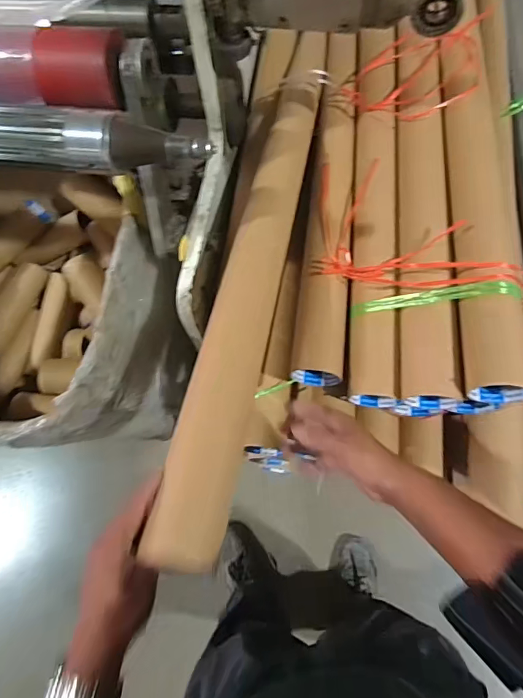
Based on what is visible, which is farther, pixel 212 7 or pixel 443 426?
pixel 443 426

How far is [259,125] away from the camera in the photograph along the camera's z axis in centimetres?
86.4

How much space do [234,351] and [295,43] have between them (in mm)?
835

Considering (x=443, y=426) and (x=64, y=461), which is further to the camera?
(x=64, y=461)

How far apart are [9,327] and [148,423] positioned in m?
0.510

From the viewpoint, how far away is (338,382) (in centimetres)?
68.4

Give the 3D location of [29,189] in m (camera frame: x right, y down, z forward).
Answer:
(-0.559, -0.387, 1.018)

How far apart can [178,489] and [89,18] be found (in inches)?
27.77

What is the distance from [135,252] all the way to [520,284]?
2.008 ft

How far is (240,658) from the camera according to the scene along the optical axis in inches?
25.31

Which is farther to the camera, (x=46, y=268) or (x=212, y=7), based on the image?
(x=46, y=268)

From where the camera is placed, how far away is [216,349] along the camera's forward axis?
0.549m

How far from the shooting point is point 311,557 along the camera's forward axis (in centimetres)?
133.1

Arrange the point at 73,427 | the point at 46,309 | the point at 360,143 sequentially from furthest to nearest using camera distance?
the point at 46,309 > the point at 360,143 > the point at 73,427

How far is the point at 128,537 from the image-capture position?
430 millimetres

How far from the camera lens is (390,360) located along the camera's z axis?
66.3 centimetres

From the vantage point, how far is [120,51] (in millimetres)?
524

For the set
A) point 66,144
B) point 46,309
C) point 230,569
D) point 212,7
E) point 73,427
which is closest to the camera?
point 66,144

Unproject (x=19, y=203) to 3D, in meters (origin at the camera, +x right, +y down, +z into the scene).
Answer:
(-0.583, -0.355, 1.022)

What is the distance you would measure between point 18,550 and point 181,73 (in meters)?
1.509

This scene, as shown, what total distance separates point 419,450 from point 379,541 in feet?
2.277

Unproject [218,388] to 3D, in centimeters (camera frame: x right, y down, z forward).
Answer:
(-5.2, 4.4, 53.0)

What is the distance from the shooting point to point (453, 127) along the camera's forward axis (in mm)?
747
